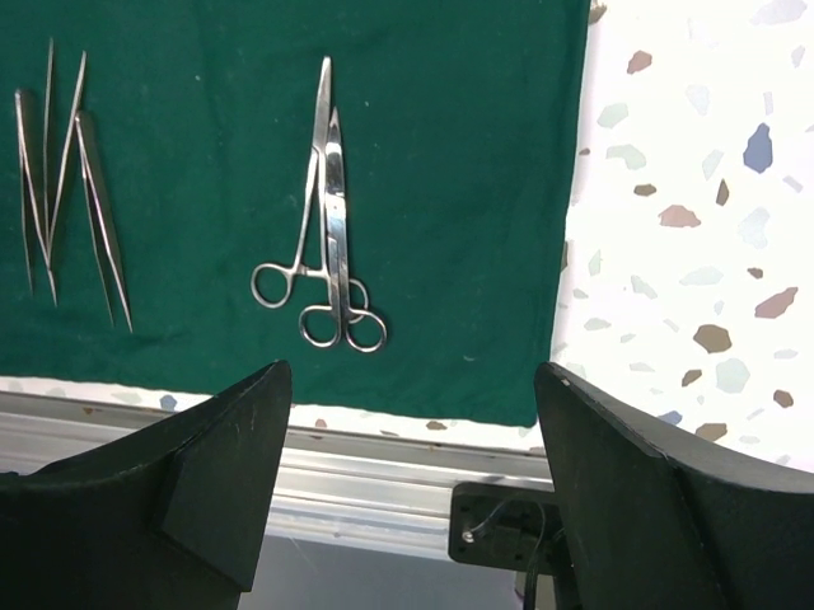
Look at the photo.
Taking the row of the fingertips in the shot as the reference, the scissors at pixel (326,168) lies above it.
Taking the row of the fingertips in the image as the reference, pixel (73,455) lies below it.
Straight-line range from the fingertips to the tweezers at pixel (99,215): 24.1 cm.
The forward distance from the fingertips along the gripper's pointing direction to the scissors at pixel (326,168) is 14.2 cm.
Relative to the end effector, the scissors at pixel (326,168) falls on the left.
